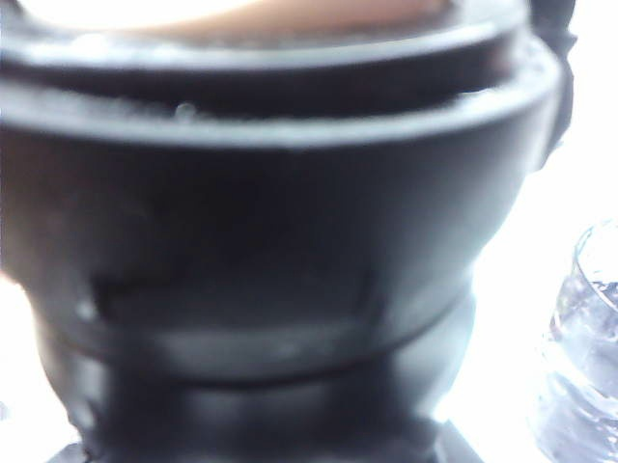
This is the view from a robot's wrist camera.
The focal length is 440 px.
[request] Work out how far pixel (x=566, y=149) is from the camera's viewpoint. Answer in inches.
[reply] about 17.0 in
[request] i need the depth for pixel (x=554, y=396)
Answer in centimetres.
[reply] about 18.2 cm
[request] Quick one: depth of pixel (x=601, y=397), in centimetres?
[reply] about 16.2 cm
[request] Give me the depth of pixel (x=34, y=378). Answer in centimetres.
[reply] about 22.4 cm
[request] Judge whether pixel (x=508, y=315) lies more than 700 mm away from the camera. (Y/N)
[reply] N
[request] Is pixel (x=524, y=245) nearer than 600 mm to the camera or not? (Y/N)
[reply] Y
